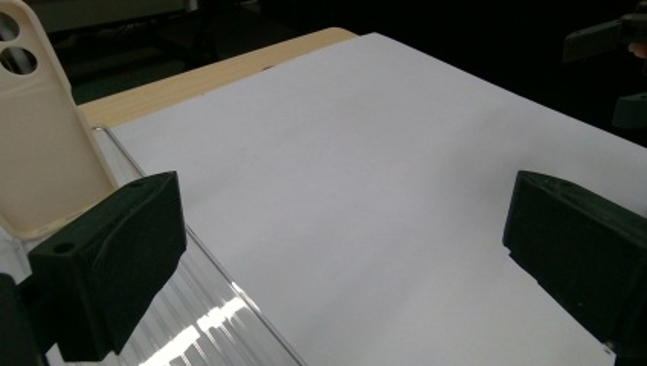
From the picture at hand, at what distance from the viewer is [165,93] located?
465 mm

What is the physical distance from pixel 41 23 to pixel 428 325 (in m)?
1.72

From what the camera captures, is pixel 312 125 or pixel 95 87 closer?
pixel 312 125

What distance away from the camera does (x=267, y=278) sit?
0.27 metres

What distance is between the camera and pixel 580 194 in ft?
0.25

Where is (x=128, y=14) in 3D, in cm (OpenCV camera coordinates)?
(-87.1, -75.9, 147.4)

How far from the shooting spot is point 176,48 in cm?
98.8

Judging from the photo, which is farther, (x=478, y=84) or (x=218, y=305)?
(x=478, y=84)

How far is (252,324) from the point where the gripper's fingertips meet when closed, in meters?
0.18

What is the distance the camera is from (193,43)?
36.55 inches

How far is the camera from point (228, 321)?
0.24m

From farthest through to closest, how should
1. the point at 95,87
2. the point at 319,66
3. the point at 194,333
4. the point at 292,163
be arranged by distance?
the point at 95,87 > the point at 319,66 > the point at 292,163 > the point at 194,333

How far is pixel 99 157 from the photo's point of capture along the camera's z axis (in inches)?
10.64

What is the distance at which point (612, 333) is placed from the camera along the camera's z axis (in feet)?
0.21

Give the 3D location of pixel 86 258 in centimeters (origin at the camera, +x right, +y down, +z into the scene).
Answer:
(-4.1, 1.3, 5.6)

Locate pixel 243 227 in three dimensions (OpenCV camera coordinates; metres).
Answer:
(-0.072, 0.040, 0.300)

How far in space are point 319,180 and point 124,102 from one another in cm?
29.3

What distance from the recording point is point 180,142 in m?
0.37

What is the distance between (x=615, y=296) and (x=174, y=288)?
0.26 m

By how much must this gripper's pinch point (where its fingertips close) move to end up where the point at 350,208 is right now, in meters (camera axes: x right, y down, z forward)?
(0.017, 0.023, 0.220)

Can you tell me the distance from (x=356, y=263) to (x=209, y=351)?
0.434ft

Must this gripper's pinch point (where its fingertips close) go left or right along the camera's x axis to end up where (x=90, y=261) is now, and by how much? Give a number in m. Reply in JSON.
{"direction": "left", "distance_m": 0.050}

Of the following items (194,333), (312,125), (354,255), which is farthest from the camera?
(312,125)

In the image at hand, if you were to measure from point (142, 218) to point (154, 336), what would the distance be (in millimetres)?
200

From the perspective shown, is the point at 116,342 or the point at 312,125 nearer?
the point at 116,342

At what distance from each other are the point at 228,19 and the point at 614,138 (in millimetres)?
1130

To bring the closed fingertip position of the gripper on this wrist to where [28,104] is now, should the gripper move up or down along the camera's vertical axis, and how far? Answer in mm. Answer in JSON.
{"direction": "up", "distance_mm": 56}
